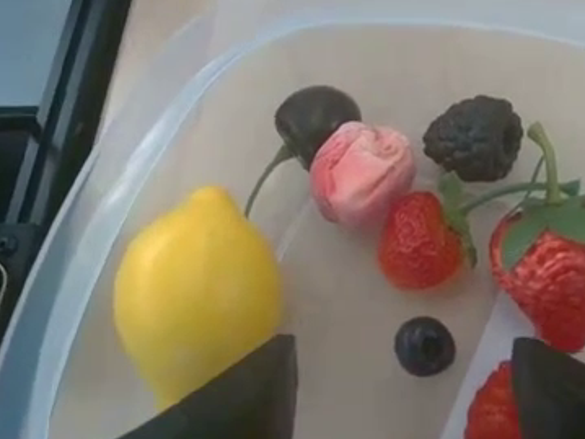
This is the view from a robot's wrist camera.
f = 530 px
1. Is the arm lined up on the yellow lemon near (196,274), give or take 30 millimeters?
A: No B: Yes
A: No
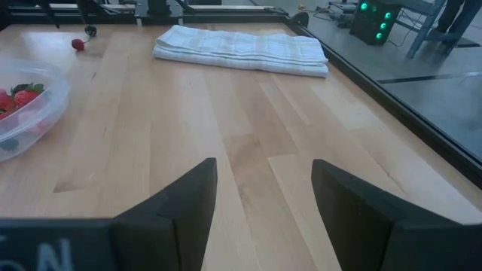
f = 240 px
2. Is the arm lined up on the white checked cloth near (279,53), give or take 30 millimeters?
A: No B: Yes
A: No
